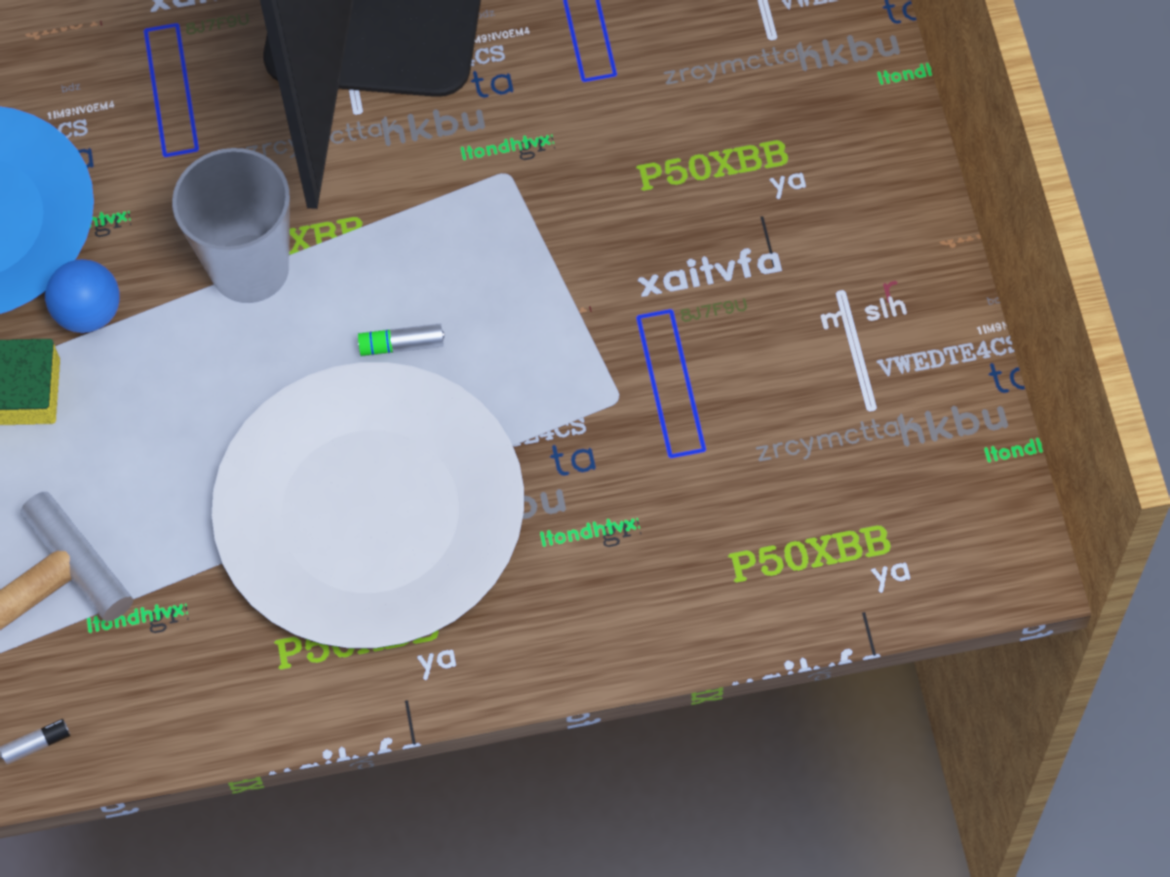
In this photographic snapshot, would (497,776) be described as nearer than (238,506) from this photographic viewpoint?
No

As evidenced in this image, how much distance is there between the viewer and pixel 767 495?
2.108 m

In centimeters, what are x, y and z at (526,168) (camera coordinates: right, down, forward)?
(-4.7, -21.7, 223.5)

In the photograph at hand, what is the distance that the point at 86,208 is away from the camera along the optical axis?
2.211 m

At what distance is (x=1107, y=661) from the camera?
2.890 metres

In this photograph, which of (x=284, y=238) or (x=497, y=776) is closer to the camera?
(x=284, y=238)

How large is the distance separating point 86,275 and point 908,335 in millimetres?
635

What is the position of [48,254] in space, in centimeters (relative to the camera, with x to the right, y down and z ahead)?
(-42.3, -14.5, 219.8)

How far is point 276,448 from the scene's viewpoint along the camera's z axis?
2.122 m

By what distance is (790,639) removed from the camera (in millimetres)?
2059

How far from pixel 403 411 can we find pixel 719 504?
0.252 metres

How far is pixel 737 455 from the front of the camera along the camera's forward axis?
2.123m

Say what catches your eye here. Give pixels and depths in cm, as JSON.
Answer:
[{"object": "cup", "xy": [237, 215], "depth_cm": 218.6}, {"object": "ball", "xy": [82, 295], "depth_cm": 213.3}]

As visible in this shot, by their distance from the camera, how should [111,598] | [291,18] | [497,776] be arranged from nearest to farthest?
[291,18] → [111,598] → [497,776]

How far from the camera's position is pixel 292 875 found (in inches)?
110.75

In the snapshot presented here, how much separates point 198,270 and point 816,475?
514mm

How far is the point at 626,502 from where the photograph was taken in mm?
2109

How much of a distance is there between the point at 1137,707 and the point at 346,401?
1091mm
